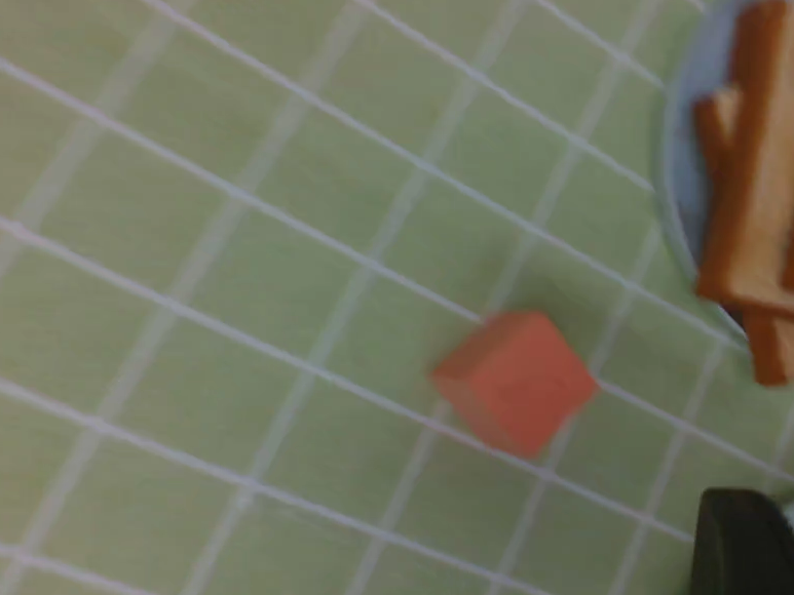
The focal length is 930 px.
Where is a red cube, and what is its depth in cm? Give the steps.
Location: (517, 382)
Endpoints: (472, 332), (558, 429)
Apparent size = √((558 − 472)² + (429 − 332)²) = 130 px
Actual size ≈ 4.5 cm
Depth = focal length × actual size / apparent size = 930 × 4.5 / 130 = 32.2 cm
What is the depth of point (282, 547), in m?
0.295
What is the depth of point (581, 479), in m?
0.343
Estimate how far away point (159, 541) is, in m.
0.279
